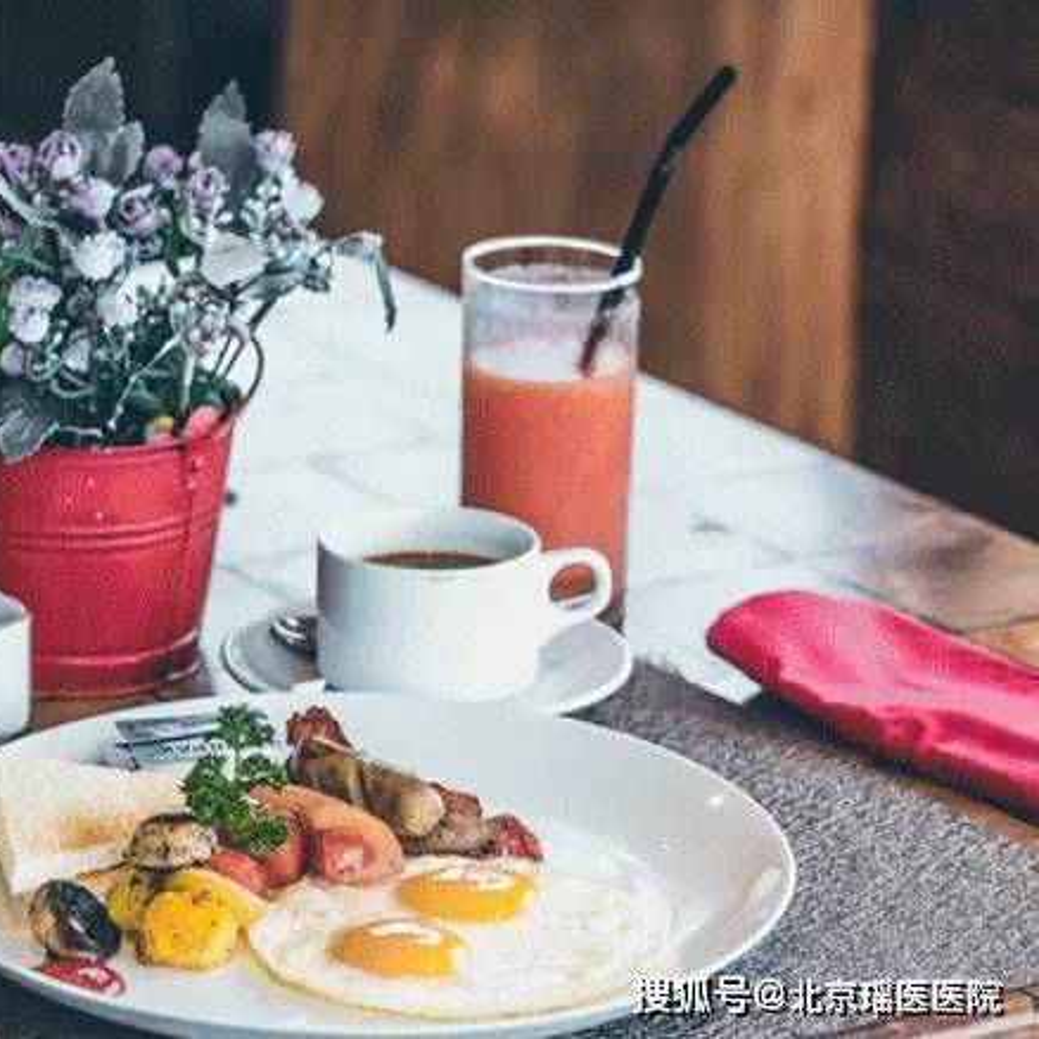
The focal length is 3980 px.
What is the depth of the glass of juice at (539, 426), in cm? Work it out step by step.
Edge pixels: (611, 246), (611, 611)
True size: about 14.3 cm
Size in the image = 611 - 246 = 365 px
Distance from the camera = focal length * true size / size in the image = 3980 * 14.3 / 365 = 155.9 cm
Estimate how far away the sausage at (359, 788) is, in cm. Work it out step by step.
Edge pixels: (295, 746), (441, 823)
True size: about 5.4 cm
Size in the image = sqrt((441 - 295)^2 + (823 - 746)^2) = 165 px
Distance from the camera = focal length * true size / size in the image = 3980 * 5.4 / 165 = 130.3 cm
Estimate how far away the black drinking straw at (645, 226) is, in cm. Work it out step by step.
Edge pixels: (728, 63), (577, 366)
True size: about 12.9 cm
Size in the image = sqrt((728 - 577)^2 + (366 - 63)^2) = 339 px
Distance from the camera = focal length * true size / size in the image = 3980 * 12.9 / 339 = 151.5 cm
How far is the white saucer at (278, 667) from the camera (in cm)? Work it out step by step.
Edge pixels: (220, 647), (633, 672)
True size: about 15.4 cm
Size in the image = sqrt((633 - 220)^2 + (672 - 647)^2) = 414 px
Distance from the camera = focal length * true size / size in the image = 3980 * 15.4 / 414 = 148.0 cm
